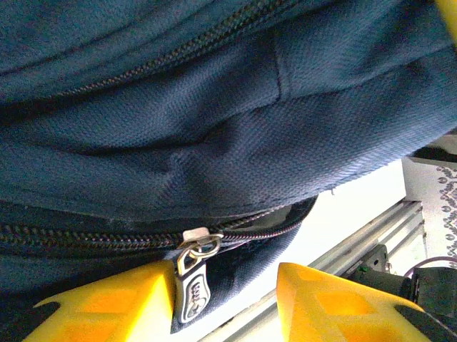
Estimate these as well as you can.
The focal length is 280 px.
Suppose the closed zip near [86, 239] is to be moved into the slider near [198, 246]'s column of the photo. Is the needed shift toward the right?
Yes.
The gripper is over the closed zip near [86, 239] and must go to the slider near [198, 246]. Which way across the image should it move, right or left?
Right.
